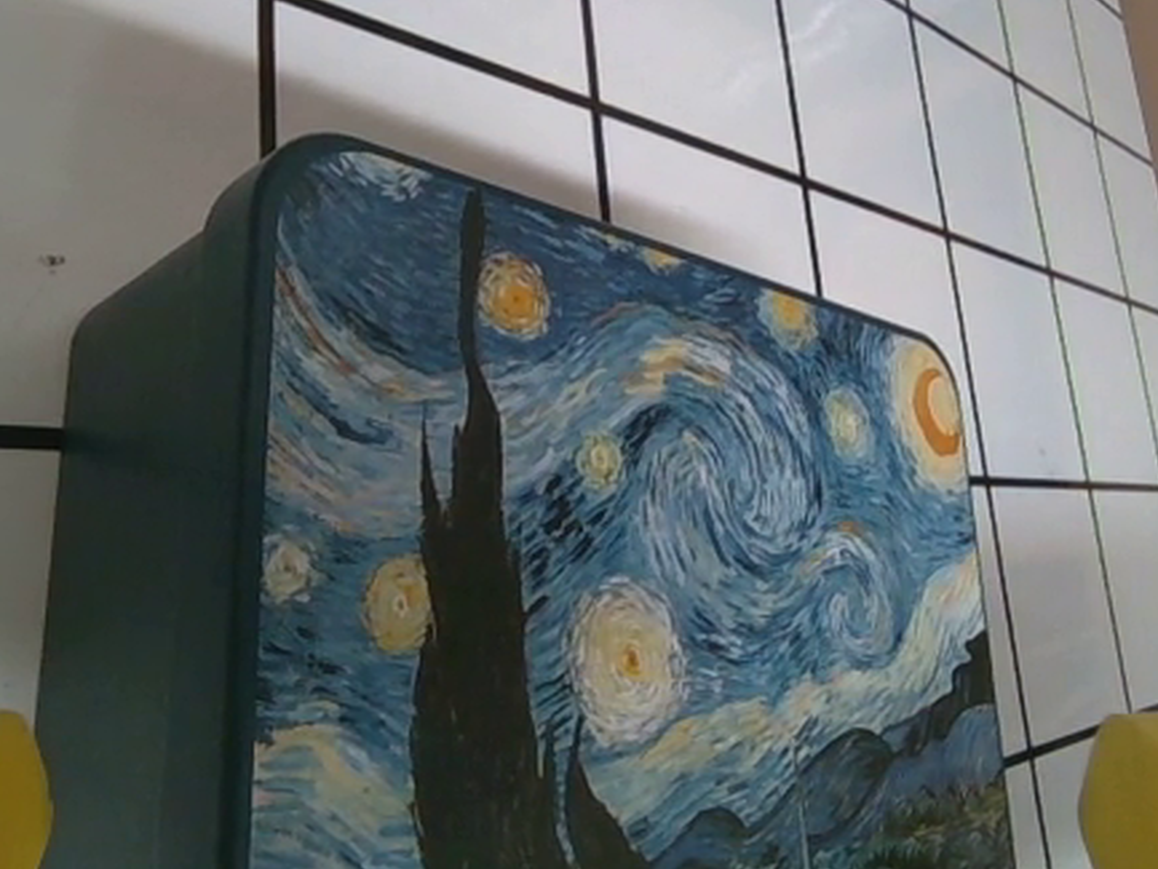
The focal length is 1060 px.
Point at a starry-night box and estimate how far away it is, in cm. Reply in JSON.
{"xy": [608, 613], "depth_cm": 15.2}
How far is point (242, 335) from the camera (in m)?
0.123
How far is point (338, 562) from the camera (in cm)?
12.4
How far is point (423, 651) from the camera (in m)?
0.130
